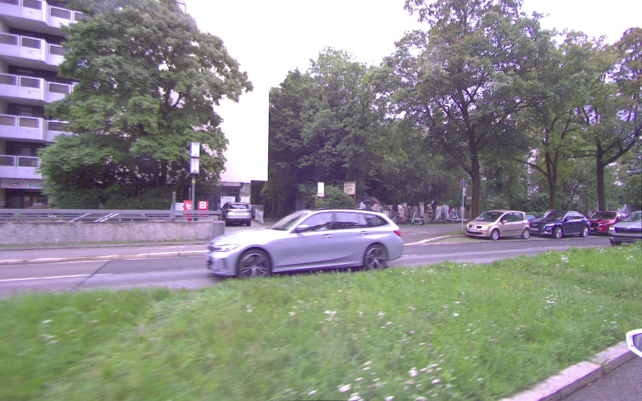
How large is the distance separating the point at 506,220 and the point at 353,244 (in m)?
14.3

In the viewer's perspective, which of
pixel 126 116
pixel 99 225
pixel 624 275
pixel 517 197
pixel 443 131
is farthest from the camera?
pixel 517 197

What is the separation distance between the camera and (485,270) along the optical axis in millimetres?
6201

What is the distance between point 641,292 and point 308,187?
25233 millimetres

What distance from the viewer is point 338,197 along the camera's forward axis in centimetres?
2558

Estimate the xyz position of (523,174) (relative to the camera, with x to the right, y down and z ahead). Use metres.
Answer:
(24.28, -3.34, 39.88)

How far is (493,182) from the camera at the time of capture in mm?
39882

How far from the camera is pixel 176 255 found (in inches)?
406

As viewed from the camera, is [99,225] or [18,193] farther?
[18,193]

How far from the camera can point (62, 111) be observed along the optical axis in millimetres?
19005

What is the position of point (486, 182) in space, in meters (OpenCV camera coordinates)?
(20.10, -2.39, 40.69)

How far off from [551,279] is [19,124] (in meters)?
32.4

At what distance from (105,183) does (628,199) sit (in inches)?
2608

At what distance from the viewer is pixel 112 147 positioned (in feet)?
56.4

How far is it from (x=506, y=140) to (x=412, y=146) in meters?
20.5

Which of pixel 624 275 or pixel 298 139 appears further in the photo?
pixel 298 139

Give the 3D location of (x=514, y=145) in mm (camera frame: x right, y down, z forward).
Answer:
(12899, -3727, 22289)

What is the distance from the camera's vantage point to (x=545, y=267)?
700 centimetres

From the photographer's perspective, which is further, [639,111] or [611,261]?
[639,111]

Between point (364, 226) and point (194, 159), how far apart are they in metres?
11.9

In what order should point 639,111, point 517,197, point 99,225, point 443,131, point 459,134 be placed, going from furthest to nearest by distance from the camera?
point 517,197 > point 639,111 > point 459,134 > point 443,131 > point 99,225

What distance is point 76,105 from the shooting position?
16148 mm

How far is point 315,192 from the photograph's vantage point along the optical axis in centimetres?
2440
